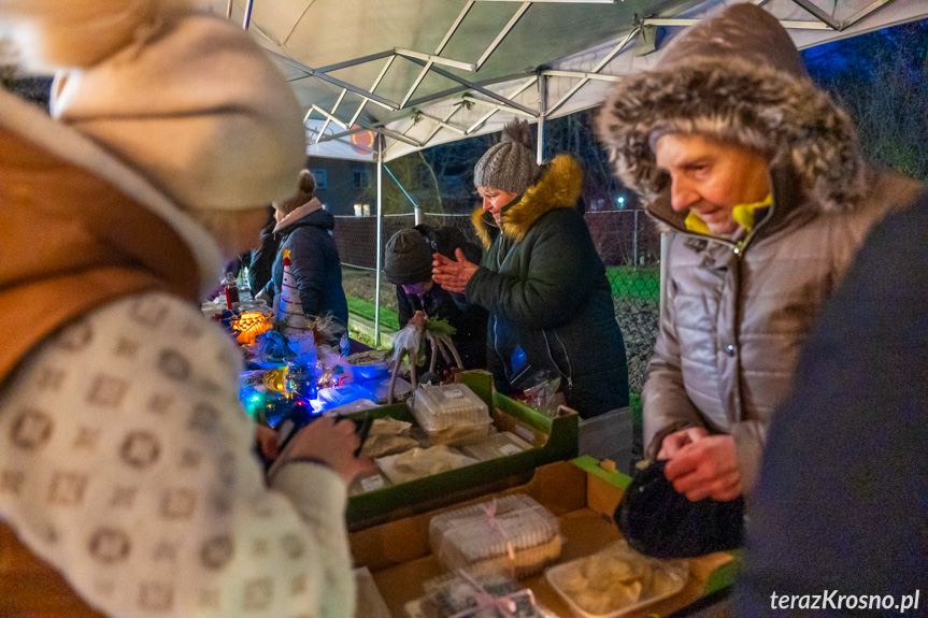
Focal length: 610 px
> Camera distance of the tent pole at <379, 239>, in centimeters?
423.1 cm
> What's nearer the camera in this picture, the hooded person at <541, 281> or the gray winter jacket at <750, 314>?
the gray winter jacket
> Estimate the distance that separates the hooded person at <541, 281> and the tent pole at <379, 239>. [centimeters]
269.5 cm
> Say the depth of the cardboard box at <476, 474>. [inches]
46.6 in
